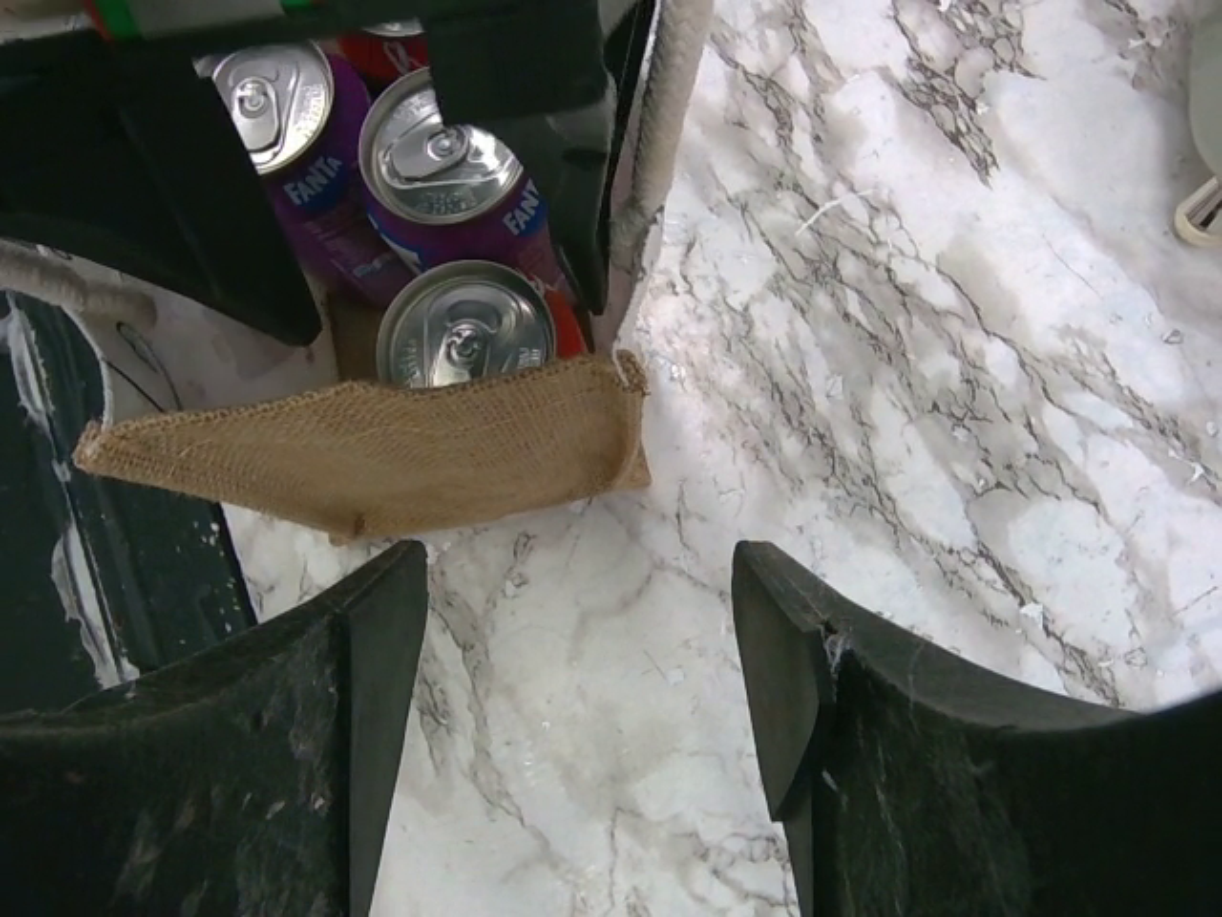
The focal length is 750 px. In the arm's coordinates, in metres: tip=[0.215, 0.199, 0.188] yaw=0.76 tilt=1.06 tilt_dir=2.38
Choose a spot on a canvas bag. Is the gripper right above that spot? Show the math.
Canvas bag: pixel (350, 459)
Spot straight below the gripper: (624, 576)
Error right in the picture ~ -0.073 m
Error up in the picture ~ 0.031 m
Picture right, in the arm's axes = (cos(yaw), sin(yaw)) = (cos(0.76), sin(0.76)) = (0.725, 0.689)
Picture up, in the arm's axes = (-sin(yaw), cos(yaw)) = (-0.689, 0.725)
Move = error right * picture right + error up * picture up = -0.073 * (0.725, 0.689) + 0.031 * (-0.689, 0.725) = (-0.074, -0.028) m
New position = tip + move = (0.215, 0.199) + (-0.074, -0.028) = (0.141, 0.171) m
Length of the move = sqrt((-0.074)**2 + (-0.028)**2) = 0.079 m
Lined up (within 0.02 m)? 0.079 >= 0.02, so no
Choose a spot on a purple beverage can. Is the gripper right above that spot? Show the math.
Purple beverage can: pixel (451, 195)
Spot straight below the gripper: (624, 576)
Error right in the picture ~ -0.047 m
Error up in the picture ~ 0.112 m
Picture right, in the arm's axes = (cos(yaw), sin(yaw)) = (cos(0.76), sin(0.76)) = (0.725, 0.689)
Picture up, in the arm's axes = (-sin(yaw), cos(yaw)) = (-0.689, 0.725)
Move = error right * picture right + error up * picture up = -0.047 * (0.725, 0.689) + 0.112 * (-0.689, 0.725) = (-0.111, 0.049) m
New position = tip + move = (0.215, 0.199) + (-0.111, 0.049) = (0.104, 0.248) m
Length of the move = sqrt((-0.111)**2 + 0.049**2) = 0.121 m
Lined up (within 0.02 m)? 0.121 >= 0.02, so no
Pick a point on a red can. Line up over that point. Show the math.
Red can: pixel (388, 52)
Spot straight below the gripper: (624, 576)
Error right in the picture ~ -0.068 m
Error up in the picture ~ 0.161 m
Picture right, in the arm's axes = (cos(yaw), sin(yaw)) = (cos(0.76), sin(0.76)) = (0.725, 0.689)
Picture up, in the arm's axes = (-sin(yaw), cos(yaw)) = (-0.689, 0.725)
Move = error right * picture right + error up * picture up = -0.068 * (0.725, 0.689) + 0.161 * (-0.689, 0.725) = (-0.160, 0.070) m
New position = tip + move = (0.215, 0.199) + (-0.160, 0.070) = (0.055, 0.269) m
Length of the move = sqrt((-0.160)**2 + 0.070**2) = 0.175 m
Lined up to begin with (within 0.02 m)? 0.175 >= 0.02, so no
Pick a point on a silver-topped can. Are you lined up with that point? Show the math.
Silver-topped can: pixel (468, 319)
Spot straight below the gripper: (624, 576)
Error right in the picture ~ -0.039 m
Error up in the picture ~ 0.072 m
Picture right, in the arm's axes = (cos(yaw), sin(yaw)) = (cos(0.76), sin(0.76)) = (0.725, 0.689)
Picture up, in the arm's axes = (-sin(yaw), cos(yaw)) = (-0.689, 0.725)
Move = error right * picture right + error up * picture up = -0.039 * (0.725, 0.689) + 0.072 * (-0.689, 0.725) = (-0.078, 0.025) m
New position = tip + move = (0.215, 0.199) + (-0.078, 0.025) = (0.137, 0.224) m
Length of the move = sqrt((-0.078)**2 + 0.025**2) = 0.082 m
Lined up (within 0.02 m)? 0.082 >= 0.02, so no
